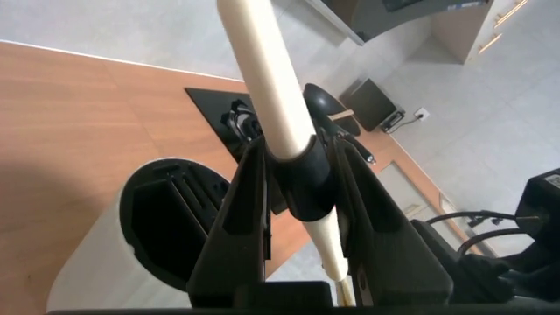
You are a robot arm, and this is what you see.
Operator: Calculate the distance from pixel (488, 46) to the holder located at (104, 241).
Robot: 7.3 feet
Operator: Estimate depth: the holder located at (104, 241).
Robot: 0.7 feet
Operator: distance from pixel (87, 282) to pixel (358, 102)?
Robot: 5.5 feet
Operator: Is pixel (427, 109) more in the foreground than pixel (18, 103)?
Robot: No
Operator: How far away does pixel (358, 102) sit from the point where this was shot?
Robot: 5.6 feet
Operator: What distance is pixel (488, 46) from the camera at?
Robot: 5.7 feet
